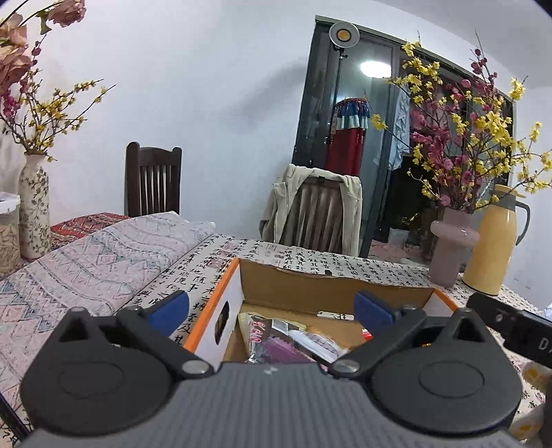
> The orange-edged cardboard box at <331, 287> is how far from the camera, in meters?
0.360 meters, roughly.
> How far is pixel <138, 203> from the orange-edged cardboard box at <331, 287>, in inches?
About 30.7 inches apart.
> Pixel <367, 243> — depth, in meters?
It's roughly 2.120 meters from the lens.
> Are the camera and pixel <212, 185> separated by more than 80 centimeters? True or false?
true
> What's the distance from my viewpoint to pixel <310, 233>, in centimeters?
Maybe 143.7 centimeters.
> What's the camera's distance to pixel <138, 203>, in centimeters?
85.5 centimeters or so.
